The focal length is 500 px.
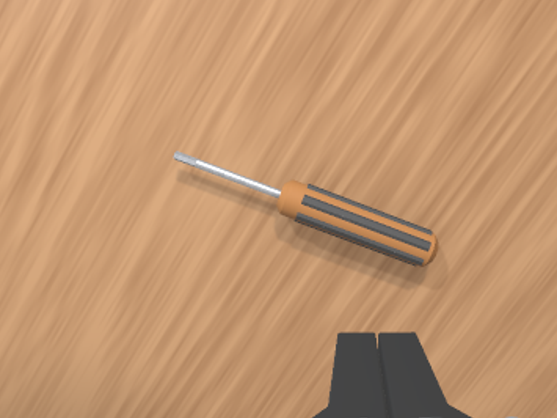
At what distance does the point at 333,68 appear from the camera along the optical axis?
226mm

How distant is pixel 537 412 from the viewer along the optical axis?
248 mm

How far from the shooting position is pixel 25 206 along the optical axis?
0.253m

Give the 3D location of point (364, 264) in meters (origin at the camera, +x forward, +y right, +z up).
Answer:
(0.242, 0.043, -0.027)

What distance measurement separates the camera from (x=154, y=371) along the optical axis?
0.263 meters

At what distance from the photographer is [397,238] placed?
0.720 feet

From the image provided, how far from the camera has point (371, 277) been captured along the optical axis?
0.243 metres

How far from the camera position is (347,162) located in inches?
9.19

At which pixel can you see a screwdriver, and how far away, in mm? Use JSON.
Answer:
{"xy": [339, 217], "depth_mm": 221}

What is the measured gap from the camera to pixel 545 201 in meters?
0.227
